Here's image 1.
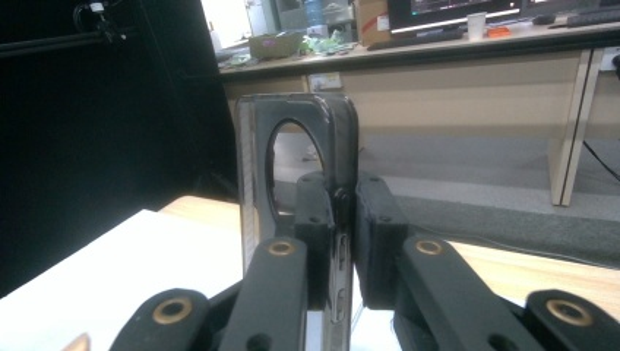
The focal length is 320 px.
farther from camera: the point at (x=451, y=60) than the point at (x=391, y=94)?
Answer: Nope.
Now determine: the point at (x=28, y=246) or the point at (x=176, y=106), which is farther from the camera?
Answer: The point at (x=176, y=106).
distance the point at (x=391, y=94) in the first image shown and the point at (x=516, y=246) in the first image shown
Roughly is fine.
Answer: 0.9 m.
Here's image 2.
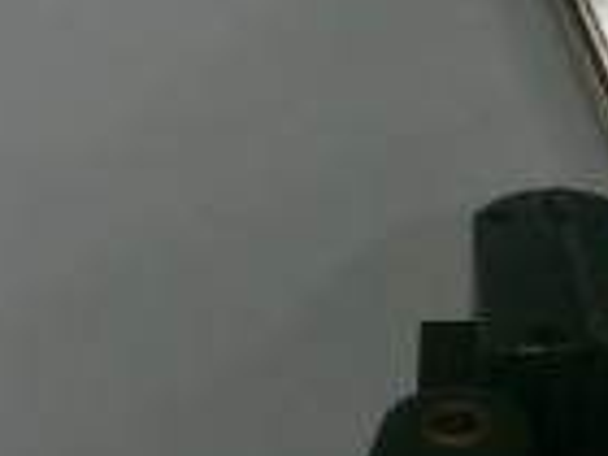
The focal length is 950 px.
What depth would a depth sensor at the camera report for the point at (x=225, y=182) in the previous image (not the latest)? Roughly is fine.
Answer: 1.6 m.
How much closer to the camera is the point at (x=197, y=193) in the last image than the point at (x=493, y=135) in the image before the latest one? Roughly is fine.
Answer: 1.3 m.
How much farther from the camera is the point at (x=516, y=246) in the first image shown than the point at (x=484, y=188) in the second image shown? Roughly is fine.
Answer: 1.4 m.
